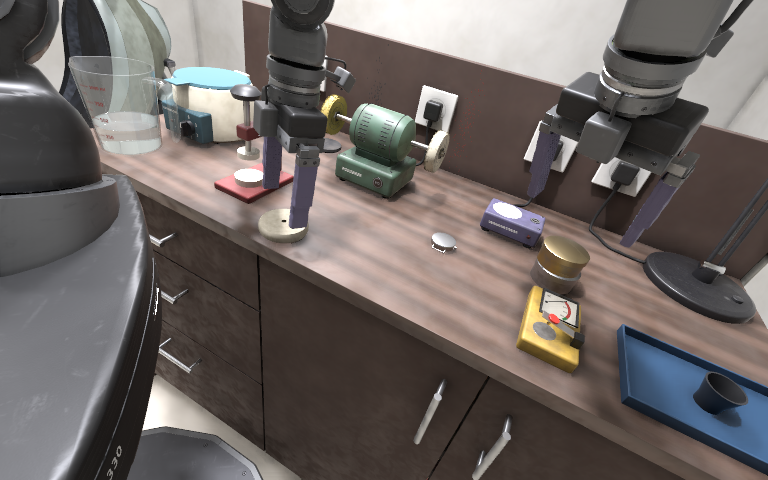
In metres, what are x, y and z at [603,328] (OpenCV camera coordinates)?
(0.314, 0.127, 0.515)

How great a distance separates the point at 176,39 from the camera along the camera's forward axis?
2.905 m

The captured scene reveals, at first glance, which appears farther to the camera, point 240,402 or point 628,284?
point 240,402

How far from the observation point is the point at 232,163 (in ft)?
2.342

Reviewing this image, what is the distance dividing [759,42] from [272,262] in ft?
8.481

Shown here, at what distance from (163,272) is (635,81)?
32.47 inches

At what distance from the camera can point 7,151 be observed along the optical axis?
0.262m

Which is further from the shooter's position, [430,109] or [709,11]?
[430,109]

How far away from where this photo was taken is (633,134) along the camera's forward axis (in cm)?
32.1

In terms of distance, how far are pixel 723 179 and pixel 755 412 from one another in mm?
406

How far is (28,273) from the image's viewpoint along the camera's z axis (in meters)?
0.276

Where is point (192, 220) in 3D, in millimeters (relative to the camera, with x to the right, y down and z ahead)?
(-323, -33, 607)

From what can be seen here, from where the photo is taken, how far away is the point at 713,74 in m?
1.907

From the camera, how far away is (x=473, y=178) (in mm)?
849

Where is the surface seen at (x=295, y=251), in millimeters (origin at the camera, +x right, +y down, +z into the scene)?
(-131, 17, 532)

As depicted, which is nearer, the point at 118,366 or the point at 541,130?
the point at 118,366

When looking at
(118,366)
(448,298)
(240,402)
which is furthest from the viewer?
(240,402)

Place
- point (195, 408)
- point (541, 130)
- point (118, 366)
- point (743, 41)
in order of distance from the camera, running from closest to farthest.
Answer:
point (118, 366), point (541, 130), point (195, 408), point (743, 41)

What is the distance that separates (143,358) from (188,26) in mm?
3555

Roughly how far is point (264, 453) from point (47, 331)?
970mm

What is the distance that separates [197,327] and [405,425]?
19.72 inches

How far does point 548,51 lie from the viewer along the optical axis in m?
2.140

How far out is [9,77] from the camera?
26.6 cm
